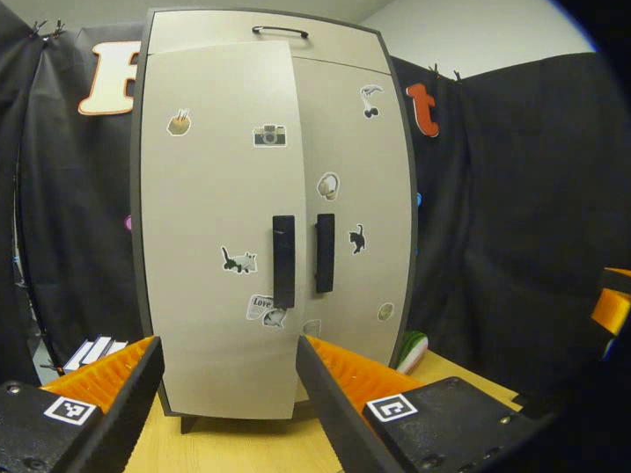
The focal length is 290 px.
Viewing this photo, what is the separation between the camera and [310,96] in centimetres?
44.9

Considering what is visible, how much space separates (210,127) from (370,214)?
1.068 ft

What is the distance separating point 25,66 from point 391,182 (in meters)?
1.04

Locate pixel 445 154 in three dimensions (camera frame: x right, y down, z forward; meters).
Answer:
(0.607, -0.383, 1.118)

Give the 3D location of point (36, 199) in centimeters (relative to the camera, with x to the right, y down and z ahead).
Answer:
(-72.2, -10.3, 46.3)

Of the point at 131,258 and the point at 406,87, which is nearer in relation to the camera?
the point at 131,258

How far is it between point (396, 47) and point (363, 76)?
2130 mm

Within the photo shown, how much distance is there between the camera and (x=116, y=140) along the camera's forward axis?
1.873 feet

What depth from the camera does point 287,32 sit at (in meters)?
0.42

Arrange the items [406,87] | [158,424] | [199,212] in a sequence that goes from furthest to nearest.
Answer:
[406,87], [158,424], [199,212]

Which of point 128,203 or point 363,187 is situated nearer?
point 363,187

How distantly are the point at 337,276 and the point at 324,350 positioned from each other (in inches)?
14.05

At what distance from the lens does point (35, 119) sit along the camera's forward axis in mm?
416

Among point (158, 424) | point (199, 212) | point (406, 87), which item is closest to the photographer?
point (199, 212)

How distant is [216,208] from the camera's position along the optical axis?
1.242ft

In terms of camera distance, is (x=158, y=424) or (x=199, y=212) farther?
(x=158, y=424)

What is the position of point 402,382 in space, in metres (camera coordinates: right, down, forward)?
(0.044, 0.071, 0.105)

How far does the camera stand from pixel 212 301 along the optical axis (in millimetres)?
395

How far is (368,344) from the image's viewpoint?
556 mm

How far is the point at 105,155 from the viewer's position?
0.57m

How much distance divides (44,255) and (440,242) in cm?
141.1

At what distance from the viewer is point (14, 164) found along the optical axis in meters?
0.39

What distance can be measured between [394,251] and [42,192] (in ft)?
2.92
